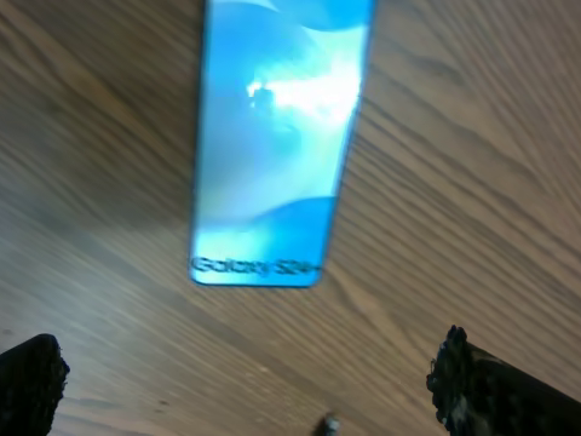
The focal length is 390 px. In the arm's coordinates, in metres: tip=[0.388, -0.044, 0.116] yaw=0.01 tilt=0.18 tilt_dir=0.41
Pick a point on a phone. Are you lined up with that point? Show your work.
Phone: at (285, 46)
Where the gripper would land: (216, 200)
Offset right in the picture ≈ 0.033 m
Offset up in the picture ≈ 0.072 m
Picture right, in the arm's axes = (cos(yaw), sin(yaw)) = (cos(0.01), sin(0.01)) = (1.000, 0.010)
Picture up, in the arm's axes = (-sin(yaw), cos(yaw)) = (-0.010, 1.000)
Move = offset right × picture right + offset up × picture up = 0.033 × (1.000, 0.010) + 0.072 × (-0.010, 1.000) = (0.032, 0.072) m
Target = tip + move = (0.388, -0.044) + (0.032, 0.072) = (0.420, 0.028) m
Distance to move = √(0.032² + 0.072²) = 0.079 m
Lined up (within 0.02 m)? 0.079 ≥ 0.02, so no
